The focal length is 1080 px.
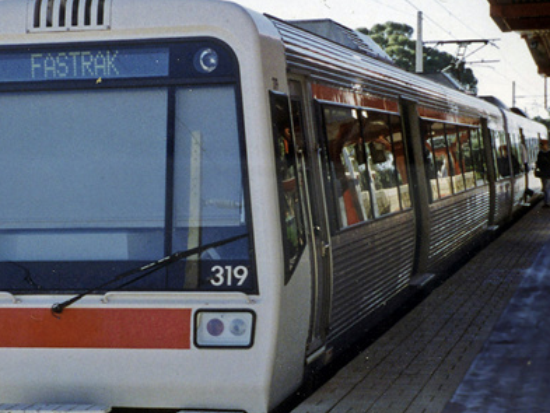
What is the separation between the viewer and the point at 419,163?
1155 centimetres

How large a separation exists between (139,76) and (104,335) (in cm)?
137

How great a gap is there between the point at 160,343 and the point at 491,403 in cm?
224

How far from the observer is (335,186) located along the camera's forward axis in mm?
7597

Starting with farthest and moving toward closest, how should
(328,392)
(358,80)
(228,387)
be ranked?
1. (358,80)
2. (328,392)
3. (228,387)

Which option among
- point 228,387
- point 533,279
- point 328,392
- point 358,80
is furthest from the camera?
point 533,279

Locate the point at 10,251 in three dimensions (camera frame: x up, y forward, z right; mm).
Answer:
(-238, 5690, -1407)

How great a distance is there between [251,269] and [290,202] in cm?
62

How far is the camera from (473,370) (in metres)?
7.68

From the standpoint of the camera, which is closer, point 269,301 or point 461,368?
point 269,301

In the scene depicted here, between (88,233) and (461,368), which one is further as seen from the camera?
(461,368)

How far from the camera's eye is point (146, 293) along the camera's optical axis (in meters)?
5.54

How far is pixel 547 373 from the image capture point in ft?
25.3

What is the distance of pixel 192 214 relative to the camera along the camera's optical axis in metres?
5.61

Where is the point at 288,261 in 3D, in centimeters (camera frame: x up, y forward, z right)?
(-29, 581, 7)

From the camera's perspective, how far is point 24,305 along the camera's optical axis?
5.61 m

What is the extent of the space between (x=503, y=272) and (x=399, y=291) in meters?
4.43

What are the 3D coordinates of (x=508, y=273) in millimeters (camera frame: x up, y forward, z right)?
(-883, 14350, 3059)

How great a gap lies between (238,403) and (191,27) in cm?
198

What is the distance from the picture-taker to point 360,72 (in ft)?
29.0

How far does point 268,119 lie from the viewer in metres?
5.68

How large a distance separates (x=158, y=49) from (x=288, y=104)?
35.2 inches

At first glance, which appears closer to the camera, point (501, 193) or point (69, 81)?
point (69, 81)
